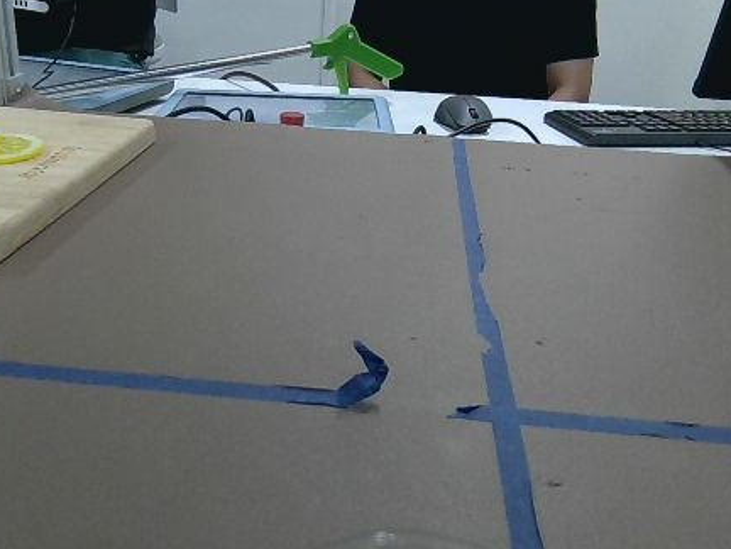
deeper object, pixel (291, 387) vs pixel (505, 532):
pixel (291, 387)
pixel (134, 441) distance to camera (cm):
26
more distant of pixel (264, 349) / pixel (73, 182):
pixel (73, 182)
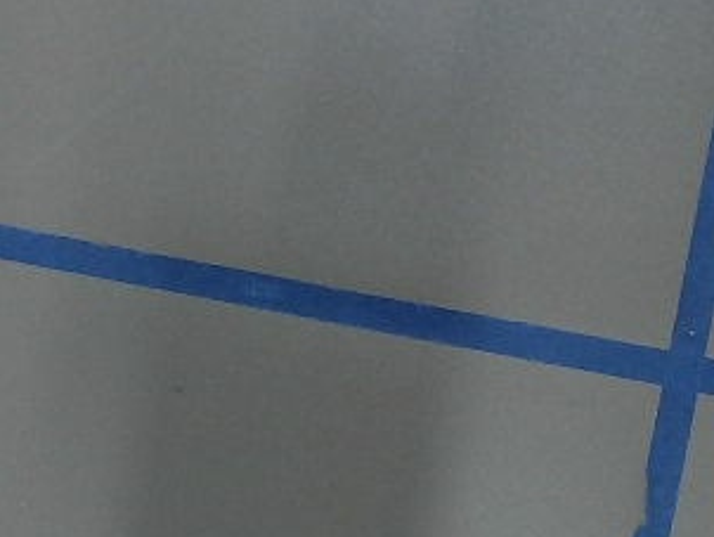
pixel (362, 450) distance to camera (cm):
31
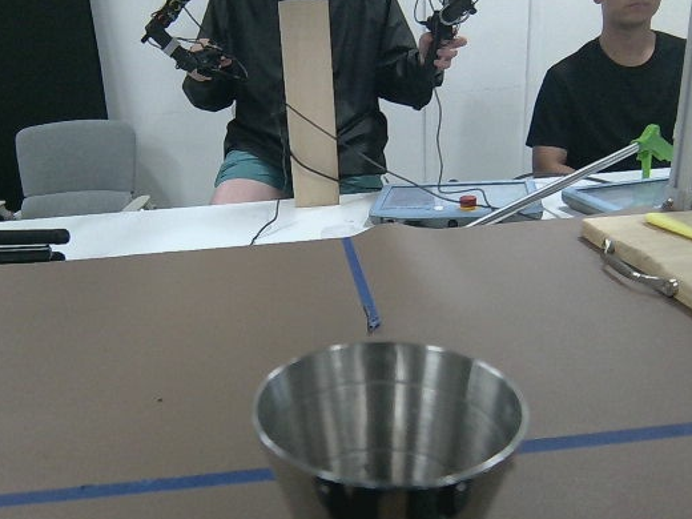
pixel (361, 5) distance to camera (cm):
154
